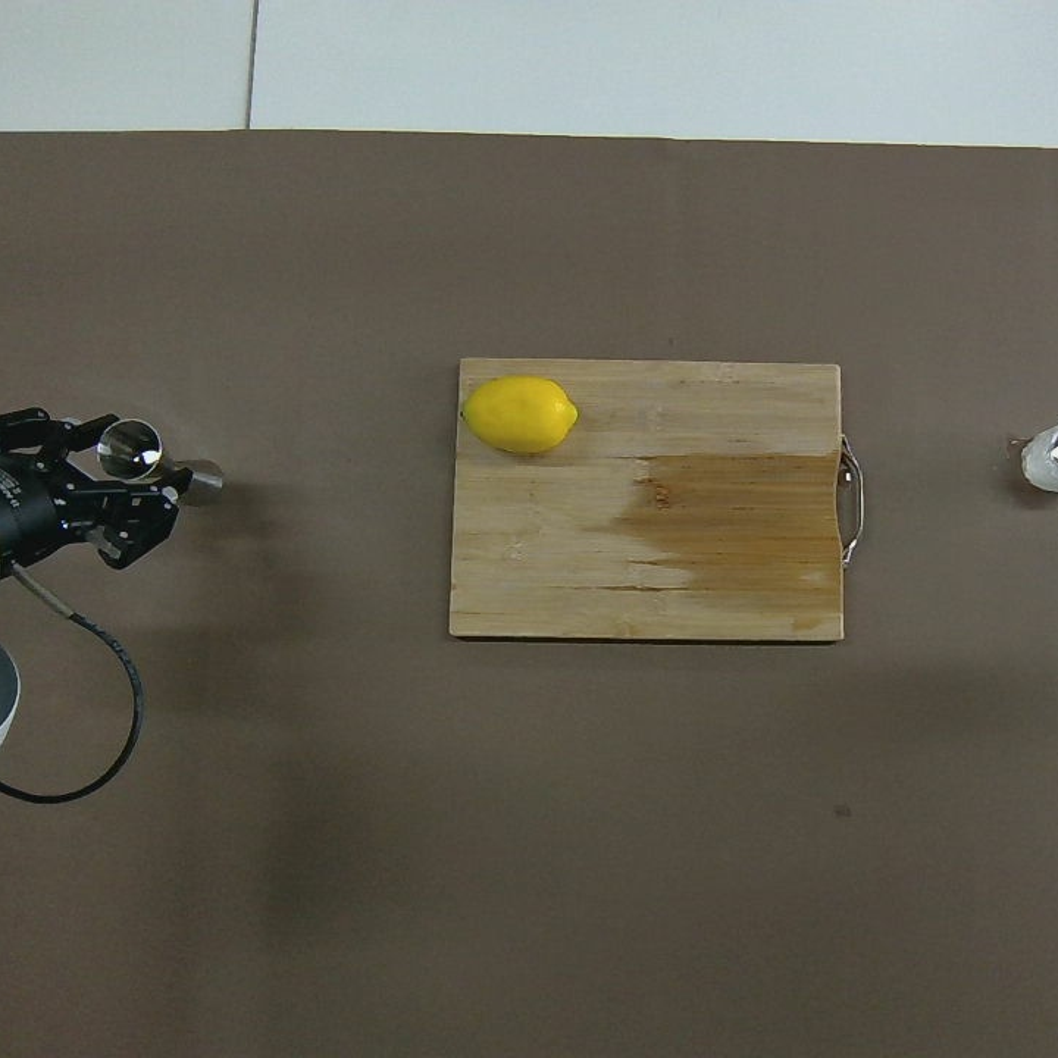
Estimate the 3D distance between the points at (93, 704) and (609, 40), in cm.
75.1
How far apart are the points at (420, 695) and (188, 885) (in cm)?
23.7
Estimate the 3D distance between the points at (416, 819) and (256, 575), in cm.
25.0
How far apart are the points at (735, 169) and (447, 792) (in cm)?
61.3
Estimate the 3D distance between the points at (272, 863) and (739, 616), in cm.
43.8
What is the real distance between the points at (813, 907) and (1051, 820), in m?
0.215
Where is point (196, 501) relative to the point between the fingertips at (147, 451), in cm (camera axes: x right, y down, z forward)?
-0.4, 3.7, 8.8
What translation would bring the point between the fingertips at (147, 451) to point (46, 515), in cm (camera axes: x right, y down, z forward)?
-0.1, 5.1, -12.7
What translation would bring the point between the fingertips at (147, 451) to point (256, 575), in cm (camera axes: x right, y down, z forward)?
5.4, 10.0, 7.7
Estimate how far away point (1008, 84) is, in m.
0.950
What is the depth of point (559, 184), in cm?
92.8
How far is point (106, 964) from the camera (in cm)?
81.8
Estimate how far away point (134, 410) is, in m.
0.890
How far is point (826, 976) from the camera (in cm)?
83.1
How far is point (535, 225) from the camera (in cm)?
92.5
